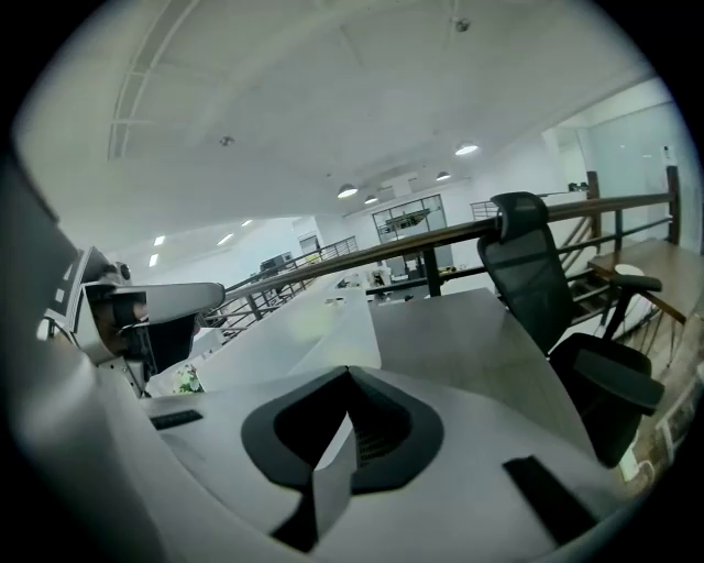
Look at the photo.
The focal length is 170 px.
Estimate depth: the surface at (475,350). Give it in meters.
0.35m
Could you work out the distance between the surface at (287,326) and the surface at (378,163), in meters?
5.62m
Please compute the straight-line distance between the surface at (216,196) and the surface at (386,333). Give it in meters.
3.28m
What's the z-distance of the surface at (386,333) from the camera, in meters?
0.56m
